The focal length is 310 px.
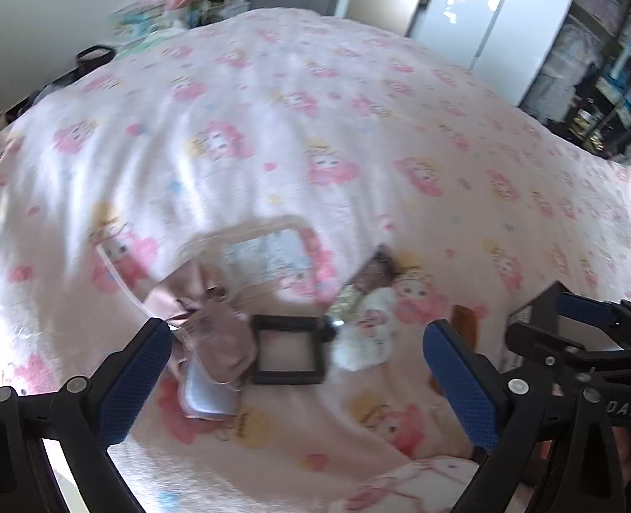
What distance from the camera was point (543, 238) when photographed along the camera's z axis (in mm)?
491

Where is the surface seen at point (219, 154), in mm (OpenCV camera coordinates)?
(-121, -129, 359)

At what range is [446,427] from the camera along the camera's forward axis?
0.270 meters

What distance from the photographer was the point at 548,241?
0.491 meters

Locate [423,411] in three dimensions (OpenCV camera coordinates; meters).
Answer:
(0.114, 0.162, 0.276)

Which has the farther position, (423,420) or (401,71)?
(401,71)

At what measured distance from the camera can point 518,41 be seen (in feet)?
3.718

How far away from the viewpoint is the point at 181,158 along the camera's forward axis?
33.6 centimetres

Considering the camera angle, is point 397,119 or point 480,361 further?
point 397,119

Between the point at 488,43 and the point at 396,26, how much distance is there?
0.585 m

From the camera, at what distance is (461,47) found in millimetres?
1349

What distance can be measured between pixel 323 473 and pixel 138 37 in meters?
1.789

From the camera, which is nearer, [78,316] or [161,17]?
[78,316]

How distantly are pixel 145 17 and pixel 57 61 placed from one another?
21.30 inches

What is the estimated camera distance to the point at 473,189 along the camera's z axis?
0.491m

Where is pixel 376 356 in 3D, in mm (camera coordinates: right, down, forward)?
(62, 101, 294)

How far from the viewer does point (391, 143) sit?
486 mm

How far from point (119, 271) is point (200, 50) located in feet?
1.772

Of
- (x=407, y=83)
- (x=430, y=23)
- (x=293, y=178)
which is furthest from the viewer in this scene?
(x=430, y=23)

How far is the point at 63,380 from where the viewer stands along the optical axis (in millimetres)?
161

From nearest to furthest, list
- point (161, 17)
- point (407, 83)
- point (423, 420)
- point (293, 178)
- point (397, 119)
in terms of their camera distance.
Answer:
1. point (423, 420)
2. point (293, 178)
3. point (397, 119)
4. point (407, 83)
5. point (161, 17)

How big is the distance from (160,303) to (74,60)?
5.686ft

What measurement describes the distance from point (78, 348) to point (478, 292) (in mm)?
451
